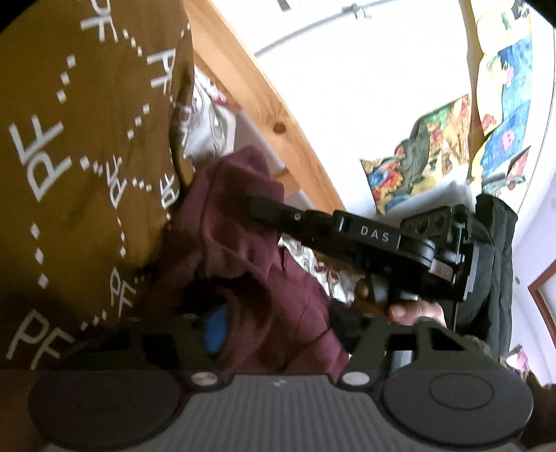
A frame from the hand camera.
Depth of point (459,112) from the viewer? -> It's 45.0 centimeters away.
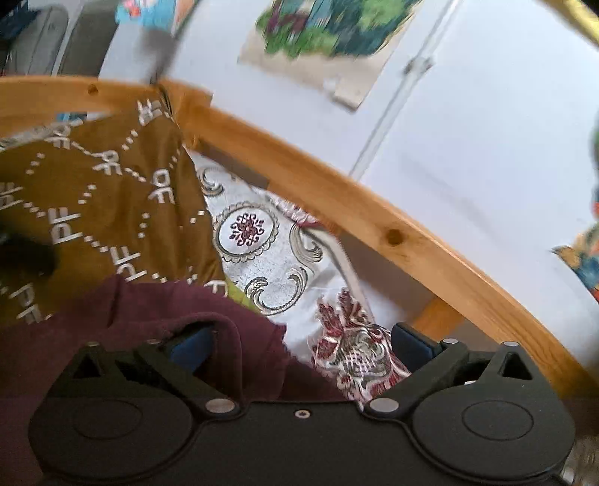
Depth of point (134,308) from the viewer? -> It's 17.3 centimeters away.
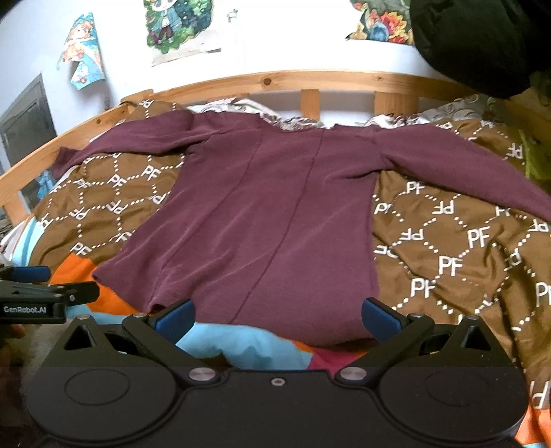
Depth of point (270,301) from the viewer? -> It's 25.7 centimeters away.
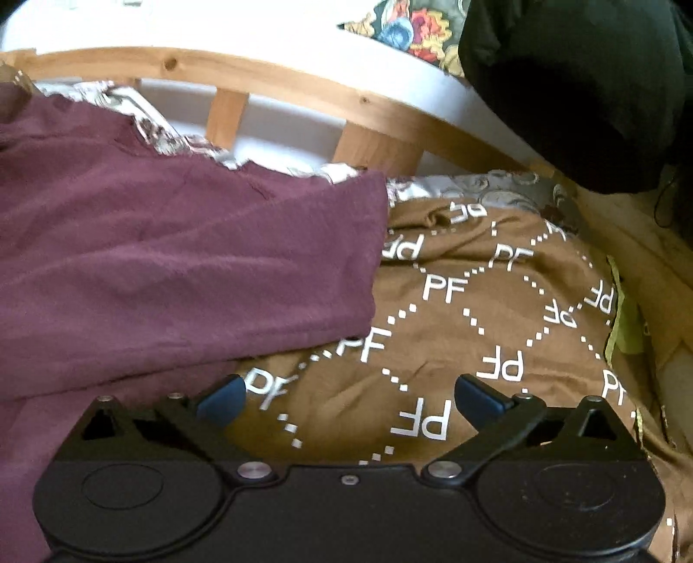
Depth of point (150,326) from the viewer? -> It's 16.1 centimeters away.
